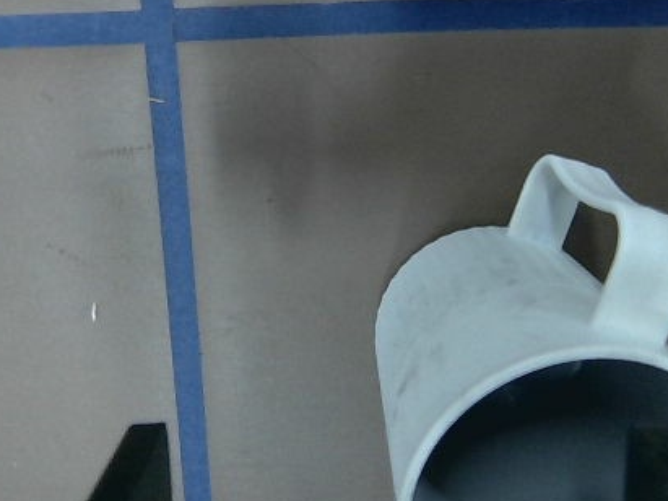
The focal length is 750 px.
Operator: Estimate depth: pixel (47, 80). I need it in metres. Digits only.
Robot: 0.232
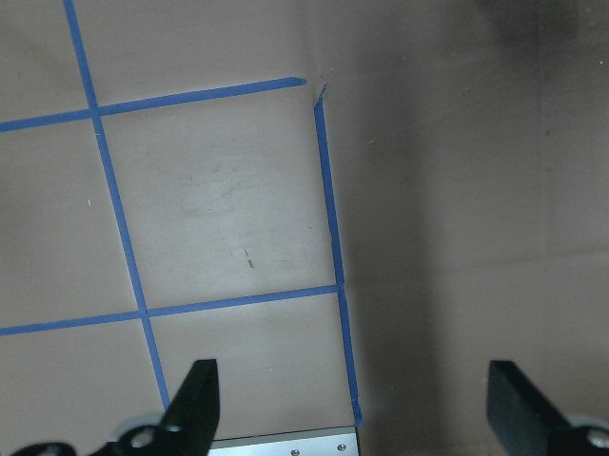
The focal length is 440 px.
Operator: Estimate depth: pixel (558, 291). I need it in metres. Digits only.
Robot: 0.528
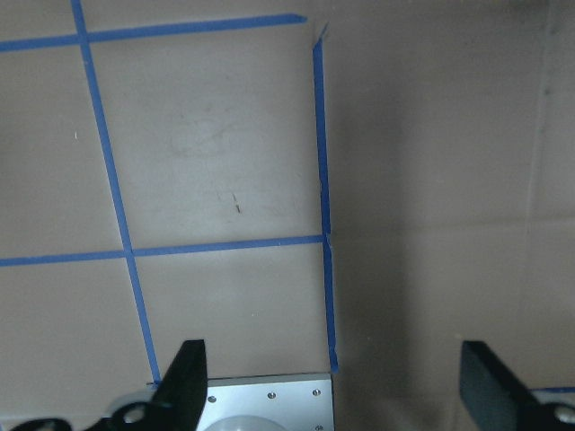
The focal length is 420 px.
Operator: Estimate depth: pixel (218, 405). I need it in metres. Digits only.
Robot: 0.559
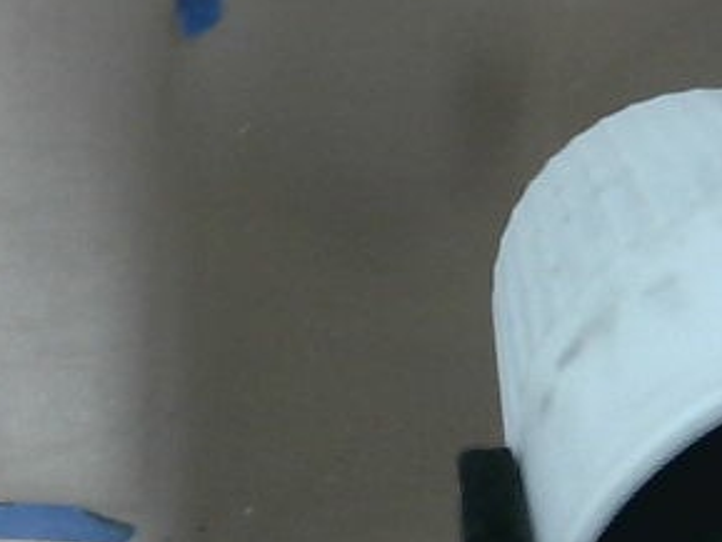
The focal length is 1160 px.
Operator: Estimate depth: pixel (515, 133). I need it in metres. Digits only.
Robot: 0.257
